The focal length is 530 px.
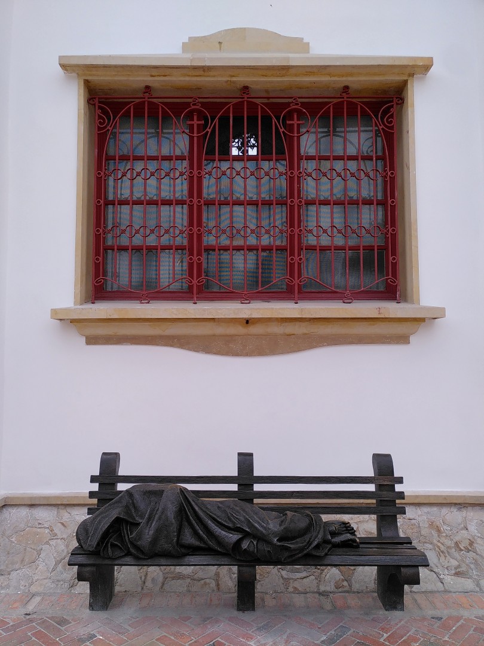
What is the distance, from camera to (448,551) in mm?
3852

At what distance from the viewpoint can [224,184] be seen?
14.8 ft

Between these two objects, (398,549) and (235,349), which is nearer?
(398,549)

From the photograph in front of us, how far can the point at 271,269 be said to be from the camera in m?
4.49

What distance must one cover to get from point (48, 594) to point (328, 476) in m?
2.09

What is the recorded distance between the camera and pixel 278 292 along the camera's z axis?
445 cm

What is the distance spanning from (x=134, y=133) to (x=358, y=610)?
13.3 feet

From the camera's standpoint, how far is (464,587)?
3672 mm

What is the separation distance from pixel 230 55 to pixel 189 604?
4025mm

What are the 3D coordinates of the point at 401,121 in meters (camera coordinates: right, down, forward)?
(1.33, -1.68, 4.40)

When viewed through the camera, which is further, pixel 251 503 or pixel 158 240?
pixel 158 240

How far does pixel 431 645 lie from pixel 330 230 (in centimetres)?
303

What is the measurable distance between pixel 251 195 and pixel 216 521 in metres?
2.63

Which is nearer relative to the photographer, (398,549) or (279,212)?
(398,549)

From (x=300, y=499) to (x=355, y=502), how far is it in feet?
1.98

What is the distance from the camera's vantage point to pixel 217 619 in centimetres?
328

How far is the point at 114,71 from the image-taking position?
4.15m

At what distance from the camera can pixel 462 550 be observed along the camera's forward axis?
12.6ft

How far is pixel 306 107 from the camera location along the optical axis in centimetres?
452

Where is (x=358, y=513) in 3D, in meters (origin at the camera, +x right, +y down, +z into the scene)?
(0.75, 1.22, 3.39)

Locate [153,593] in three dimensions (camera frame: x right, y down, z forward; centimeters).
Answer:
(-60, 185, 362)
